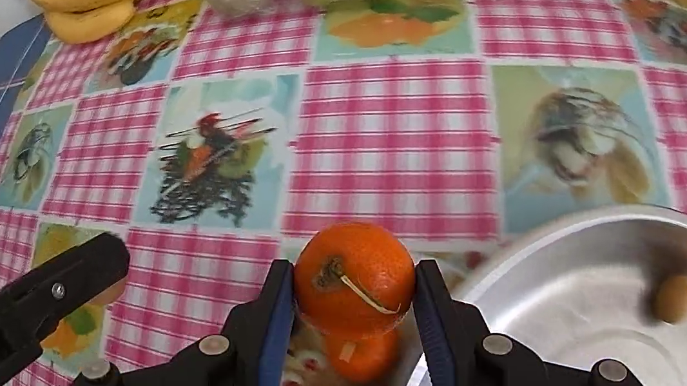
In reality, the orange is thirty-five millimetres wide.
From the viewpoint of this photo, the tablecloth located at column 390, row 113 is two hundred forty-seven millimetres away.
